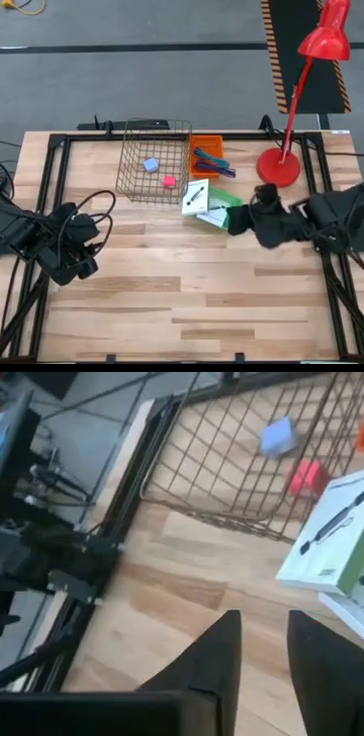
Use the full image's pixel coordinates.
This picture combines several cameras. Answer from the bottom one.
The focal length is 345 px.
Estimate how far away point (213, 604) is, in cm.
45.4
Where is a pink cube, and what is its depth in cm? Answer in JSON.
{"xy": [307, 477], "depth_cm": 38.9}
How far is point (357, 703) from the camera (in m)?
0.059
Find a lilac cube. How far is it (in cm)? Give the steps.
Pixel: (276, 435)
Endpoints: (261, 447), (294, 430)
Size in pixels = √((294 − 261)² + (447 − 430)²) = 37 px
Physical size ≈ 4.7 cm
Depth = focal length × physical size ÷ size in pixels = 345 × 4.7 ÷ 37 = 43.8 cm
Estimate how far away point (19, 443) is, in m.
0.957
